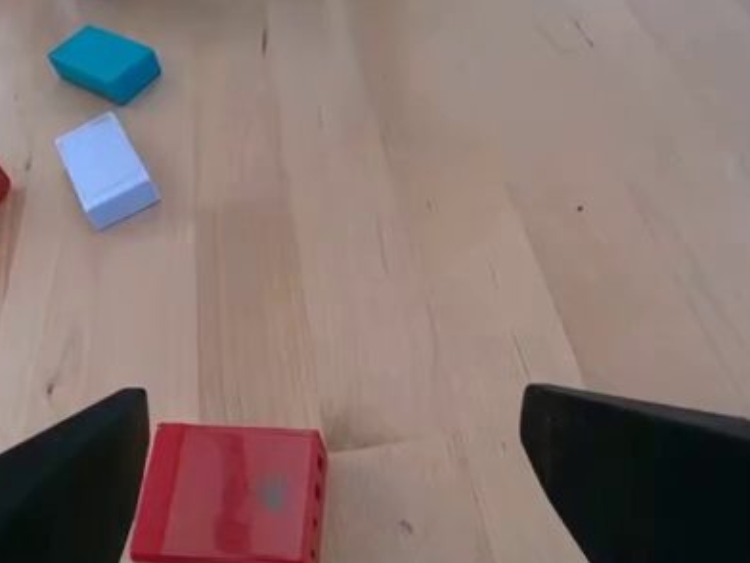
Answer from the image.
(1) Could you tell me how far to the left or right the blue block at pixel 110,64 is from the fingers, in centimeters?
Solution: left: 11.2 centimeters
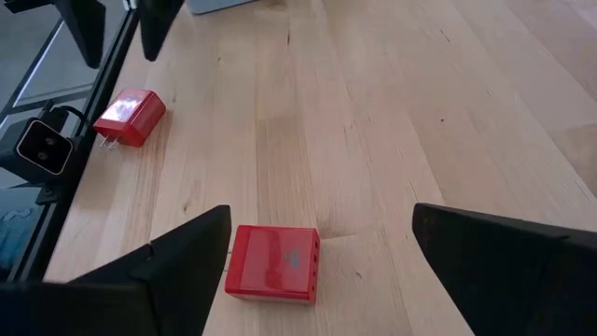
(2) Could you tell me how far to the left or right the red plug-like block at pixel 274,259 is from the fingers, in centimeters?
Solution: left: 2.6 centimeters
